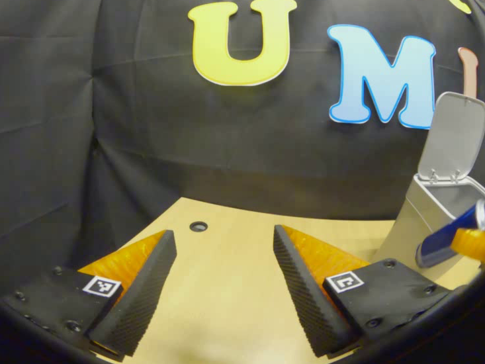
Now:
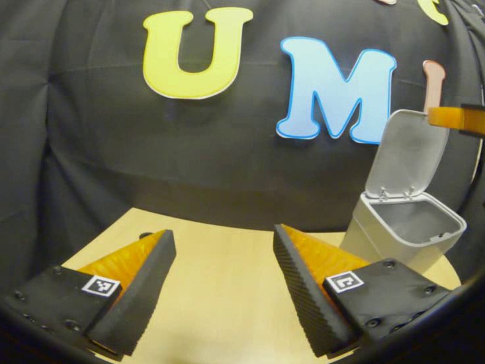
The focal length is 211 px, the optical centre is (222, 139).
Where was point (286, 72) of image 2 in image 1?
[335, 58]
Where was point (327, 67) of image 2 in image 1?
[373, 53]
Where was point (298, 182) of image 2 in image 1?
[350, 168]
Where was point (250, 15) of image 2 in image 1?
[294, 4]
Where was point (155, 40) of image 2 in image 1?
[203, 31]
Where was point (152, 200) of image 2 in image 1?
[203, 189]
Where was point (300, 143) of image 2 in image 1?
[352, 127]
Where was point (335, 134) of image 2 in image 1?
[385, 119]
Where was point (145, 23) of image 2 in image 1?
[190, 15]
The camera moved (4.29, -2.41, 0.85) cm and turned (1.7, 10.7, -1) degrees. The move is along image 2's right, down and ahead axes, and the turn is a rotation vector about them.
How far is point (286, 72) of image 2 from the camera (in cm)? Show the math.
Match in image 1: (335, 58)
Lens distortion: too large to triangulate
Depth by eye ≈ 53.9 cm
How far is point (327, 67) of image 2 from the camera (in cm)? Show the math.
Match in image 1: (373, 53)
Lens distortion: too large to triangulate
Depth by eye ≈ 48.6 cm
